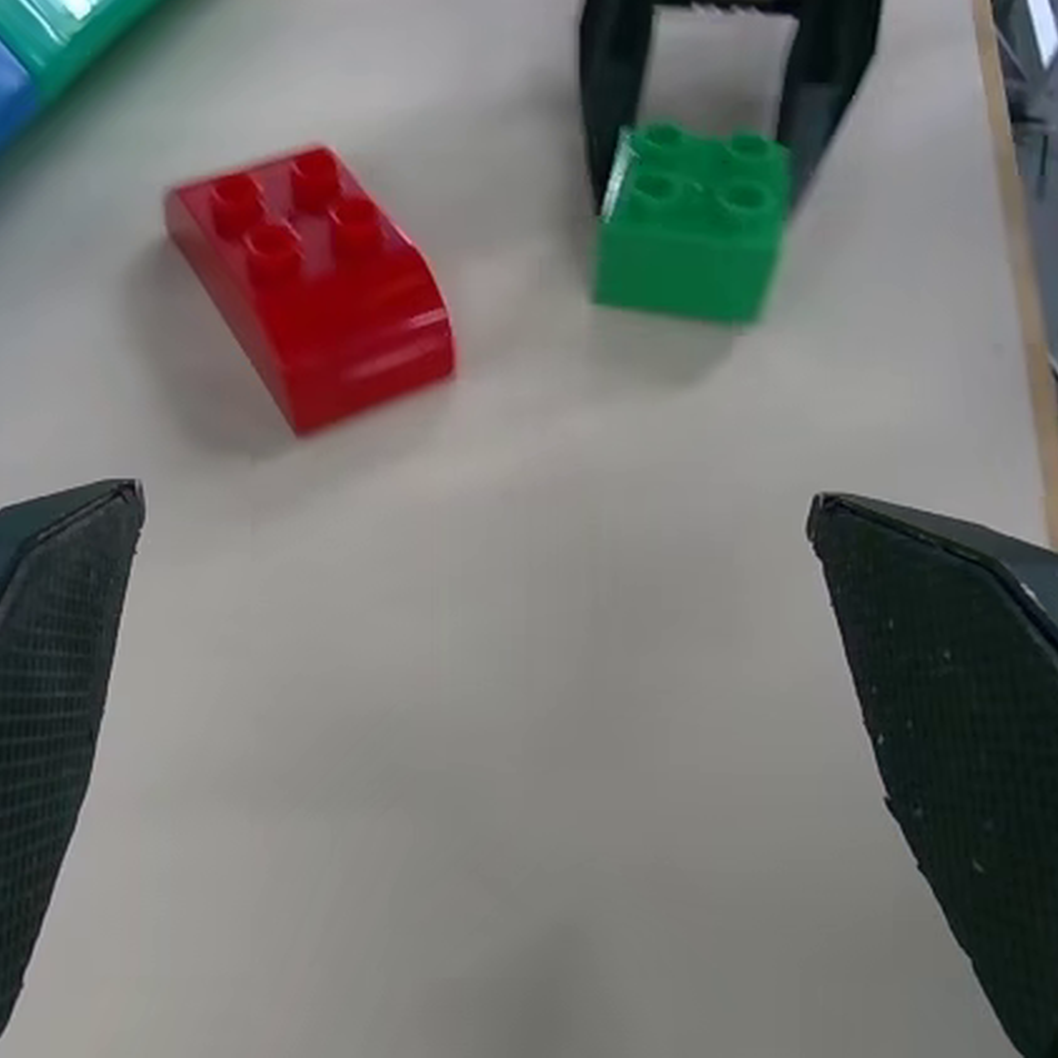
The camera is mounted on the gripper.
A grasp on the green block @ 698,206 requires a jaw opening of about 33 millimeters.
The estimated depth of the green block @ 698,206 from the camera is 184 millimeters.
